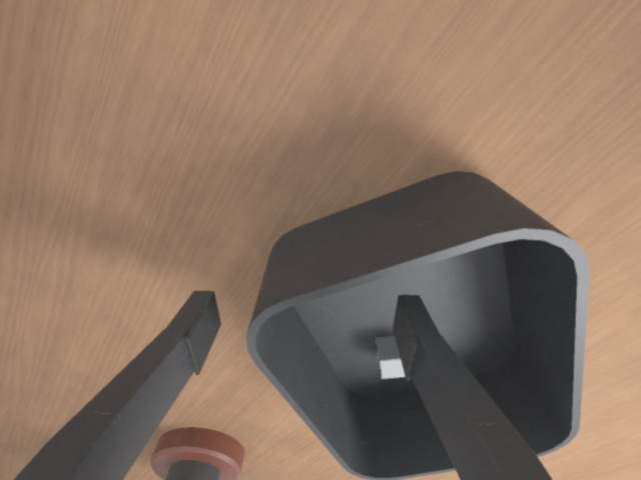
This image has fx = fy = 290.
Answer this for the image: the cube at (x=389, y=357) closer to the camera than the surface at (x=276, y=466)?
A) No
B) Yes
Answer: B
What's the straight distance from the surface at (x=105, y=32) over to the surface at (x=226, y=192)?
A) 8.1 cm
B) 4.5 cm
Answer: A
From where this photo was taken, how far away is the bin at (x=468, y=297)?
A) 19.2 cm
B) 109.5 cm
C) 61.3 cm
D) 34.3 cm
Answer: A
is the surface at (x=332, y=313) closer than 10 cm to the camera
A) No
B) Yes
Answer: A
